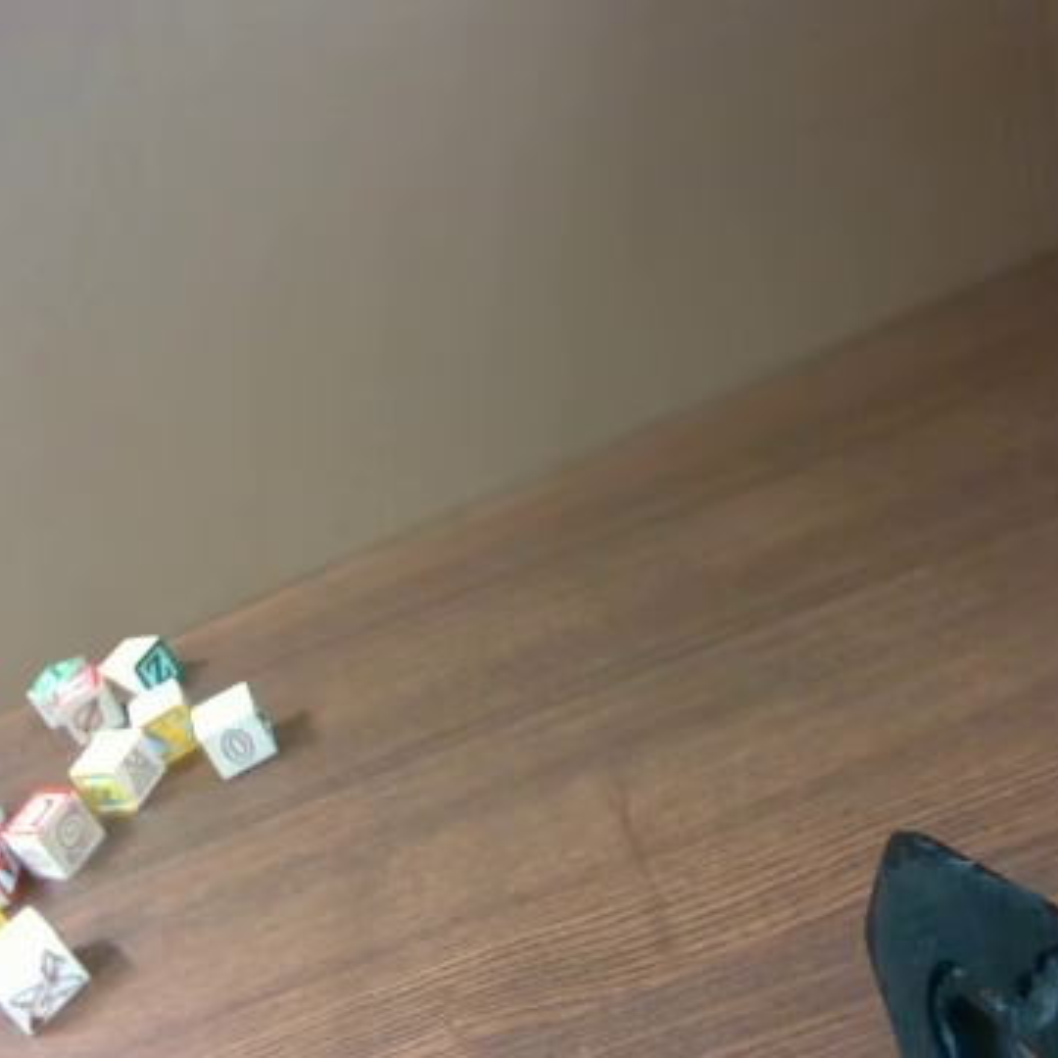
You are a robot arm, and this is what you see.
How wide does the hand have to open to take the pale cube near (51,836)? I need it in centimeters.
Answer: Around 3.8 cm across.
